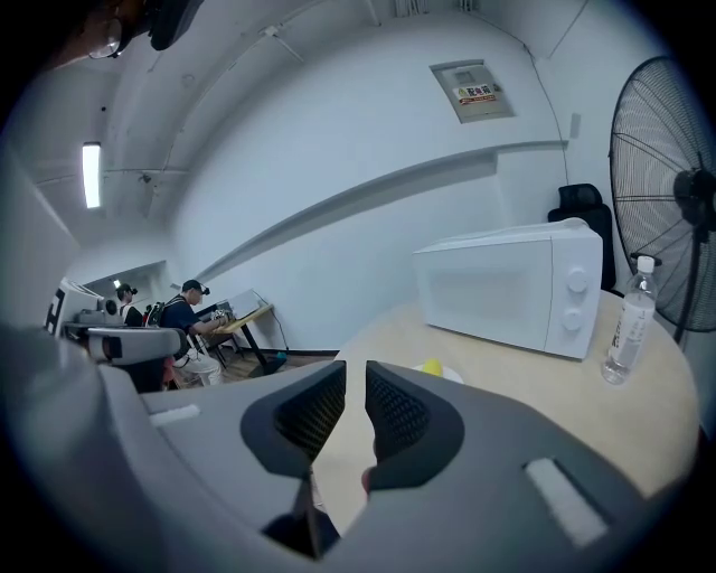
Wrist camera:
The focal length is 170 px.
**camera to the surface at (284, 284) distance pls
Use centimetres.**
It's 175.2 cm away.

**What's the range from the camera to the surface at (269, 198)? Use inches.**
53.8 in or so.

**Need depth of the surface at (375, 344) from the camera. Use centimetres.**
55.3 cm, roughly.

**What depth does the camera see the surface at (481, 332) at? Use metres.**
About 0.371 m from the camera.

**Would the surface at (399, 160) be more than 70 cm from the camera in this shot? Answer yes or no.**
Yes.

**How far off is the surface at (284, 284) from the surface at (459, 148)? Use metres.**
1.935 m or so.

